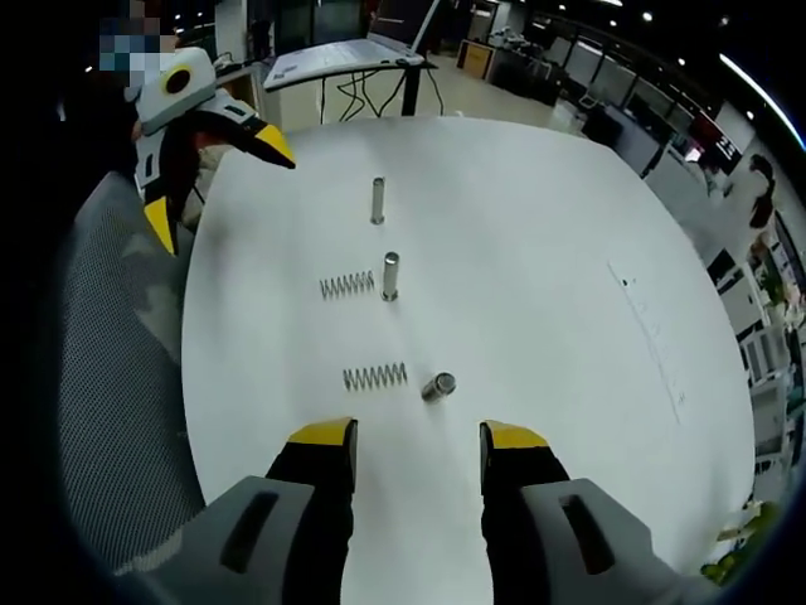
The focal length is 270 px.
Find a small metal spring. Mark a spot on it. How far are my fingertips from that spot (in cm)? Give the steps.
Where the fingertips would meet: at (421, 430), depth ~ 12.5 cm
Small metal spring: at (393, 374), depth ~ 22.3 cm
Ahead = object depth - fingertip depth = 22.3 - 12.5 = 9.8 cm
Right of the fingertips ~ -2.1 cm
Down from the fingertips ~ -0.5 cm
Distance = sqrt(ahead**2 + right**2 + down**2) = sqrt(9.8**2 + (-2.1)**2 + (-0.5)**2) = 10.0 cm
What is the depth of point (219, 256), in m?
0.257
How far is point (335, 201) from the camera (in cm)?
31.3
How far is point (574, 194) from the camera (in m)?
0.408
